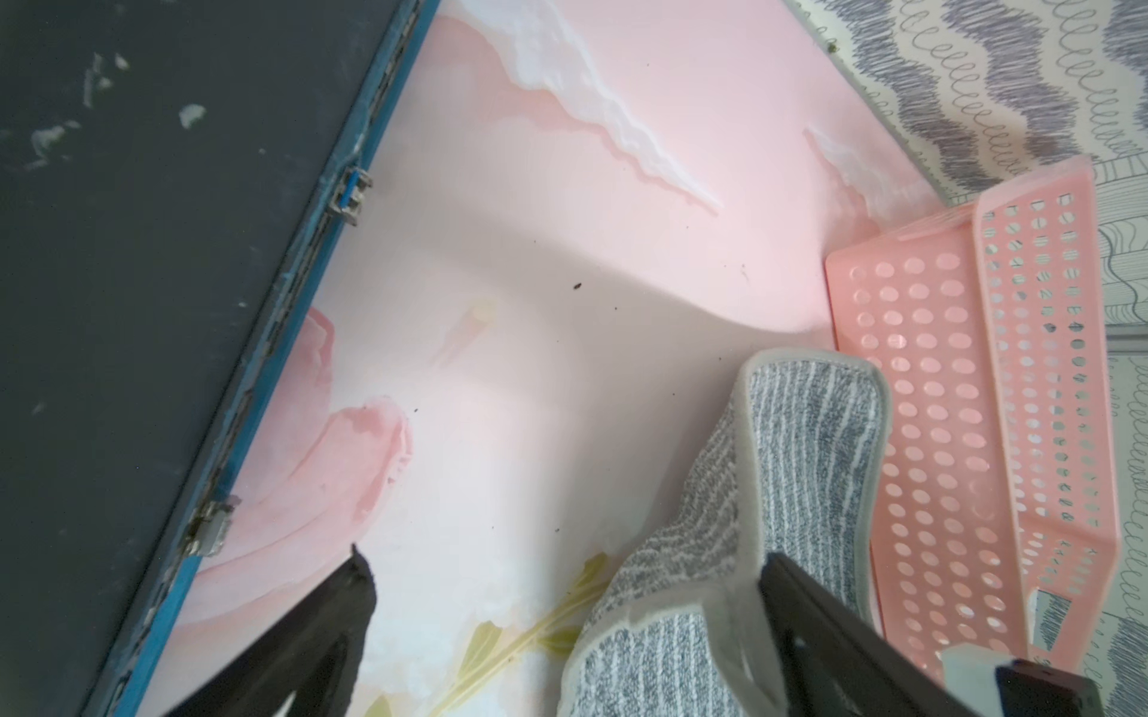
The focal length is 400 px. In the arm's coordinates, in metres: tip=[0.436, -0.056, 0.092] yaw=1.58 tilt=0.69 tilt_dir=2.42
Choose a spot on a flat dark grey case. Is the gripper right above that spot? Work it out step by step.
Flat dark grey case: pixel (123, 310)
Going straight down, the gripper lands at: (471, 484)
Error right in the image ~ -0.089 m
Error up in the image ~ 0.058 m
Image right, in the arm's axes = (cos(yaw), sin(yaw)) = (cos(1.58), sin(1.58)) = (-0.009, 1.000)
Image up, in the arm's axes = (-sin(yaw), cos(yaw)) = (-1.000, -0.009)
Move = error right * image right + error up * image up = -0.089 * (-0.009, 1.000) + 0.058 * (-1.000, -0.009) = (-0.057, -0.090) m
Goal = tip + move = (0.436, -0.056) + (-0.057, -0.090) = (0.379, -0.146) m
Distance to move = sqrt((-0.057)**2 + (-0.090)**2) = 0.107 m
Lined up (within 0.02 m)? 0.107 >= 0.02, so no
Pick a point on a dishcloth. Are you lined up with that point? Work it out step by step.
Dishcloth: pixel (808, 447)
Going straight down, the gripper lands at: (471, 484)
Error right in the image ~ 0.190 m
Error up in the image ~ 0.000 m
Image right, in the arm's axes = (cos(yaw), sin(yaw)) = (cos(1.58), sin(1.58)) = (-0.009, 1.000)
Image up, in the arm's axes = (-sin(yaw), cos(yaw)) = (-1.000, -0.009)
Move = error right * image right + error up * image up = 0.190 * (-0.009, 1.000) + 0.000 * (-1.000, -0.009) = (-0.002, 0.190) m
Goal = tip + move = (0.436, -0.056) + (-0.002, 0.190) = (0.434, 0.134) m
Distance to move = sqrt((-0.002)**2 + 0.190**2) = 0.190 m
Lined up (within 0.02 m)? 0.190 >= 0.02, so no
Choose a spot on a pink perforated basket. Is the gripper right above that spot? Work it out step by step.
Pink perforated basket: pixel (933, 435)
Going straight down, the gripper lands at: (471, 484)
Error right in the image ~ 0.277 m
Error up in the image ~ 0.003 m
Image right, in the arm's axes = (cos(yaw), sin(yaw)) = (cos(1.58), sin(1.58)) = (-0.009, 1.000)
Image up, in the arm's axes = (-sin(yaw), cos(yaw)) = (-1.000, -0.009)
Move = error right * image right + error up * image up = 0.277 * (-0.009, 1.000) + 0.003 * (-1.000, -0.009) = (-0.005, 0.277) m
Goal = tip + move = (0.436, -0.056) + (-0.005, 0.277) = (0.431, 0.221) m
Distance to move = sqrt((-0.005)**2 + 0.277**2) = 0.277 m
Lined up (within 0.02 m)? 0.277 >= 0.02, so no
